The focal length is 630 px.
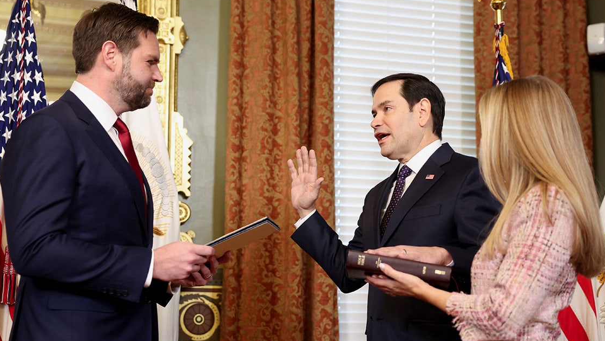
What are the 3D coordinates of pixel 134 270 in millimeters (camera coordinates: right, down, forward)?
(-553, 330, 2076)

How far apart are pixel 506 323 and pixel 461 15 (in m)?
4.13

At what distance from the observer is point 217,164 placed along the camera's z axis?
4549mm

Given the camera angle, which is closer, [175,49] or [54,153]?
[54,153]

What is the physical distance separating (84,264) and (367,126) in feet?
10.8

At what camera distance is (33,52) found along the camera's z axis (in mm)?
3730

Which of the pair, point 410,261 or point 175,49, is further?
point 175,49

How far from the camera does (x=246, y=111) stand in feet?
14.8

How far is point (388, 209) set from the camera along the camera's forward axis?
303cm

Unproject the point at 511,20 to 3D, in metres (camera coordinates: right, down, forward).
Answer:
(1.72, -1.23, 5.24)

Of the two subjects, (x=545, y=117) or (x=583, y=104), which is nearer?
(x=545, y=117)

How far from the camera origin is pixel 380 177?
4967 mm

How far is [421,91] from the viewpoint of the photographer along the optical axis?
131 inches

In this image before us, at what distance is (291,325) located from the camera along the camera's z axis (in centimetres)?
428

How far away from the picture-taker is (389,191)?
10.5ft

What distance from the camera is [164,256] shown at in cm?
214

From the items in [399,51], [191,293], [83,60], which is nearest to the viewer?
[83,60]

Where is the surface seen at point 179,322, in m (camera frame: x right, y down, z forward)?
(-0.84, 1.04, 4.30)

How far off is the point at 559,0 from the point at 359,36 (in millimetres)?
1733

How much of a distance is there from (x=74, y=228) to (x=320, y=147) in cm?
264

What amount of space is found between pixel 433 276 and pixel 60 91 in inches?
124

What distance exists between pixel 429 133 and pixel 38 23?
2.79m

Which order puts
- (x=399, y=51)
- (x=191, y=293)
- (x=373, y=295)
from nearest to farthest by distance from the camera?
(x=373, y=295)
(x=191, y=293)
(x=399, y=51)
